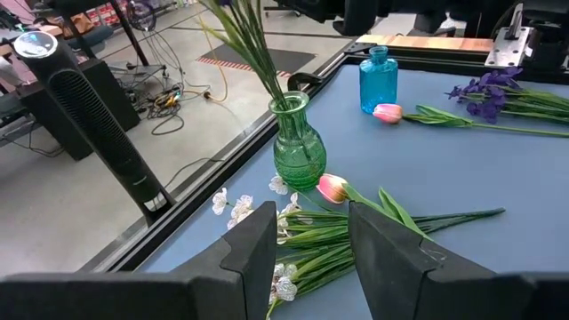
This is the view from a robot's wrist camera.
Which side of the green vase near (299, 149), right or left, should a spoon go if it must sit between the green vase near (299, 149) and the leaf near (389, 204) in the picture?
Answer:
Right.
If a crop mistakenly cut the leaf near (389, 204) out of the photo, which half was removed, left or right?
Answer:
Right.
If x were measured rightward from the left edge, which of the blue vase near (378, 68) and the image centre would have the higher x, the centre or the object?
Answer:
The object.
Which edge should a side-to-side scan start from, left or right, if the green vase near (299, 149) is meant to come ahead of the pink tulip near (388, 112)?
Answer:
Left.
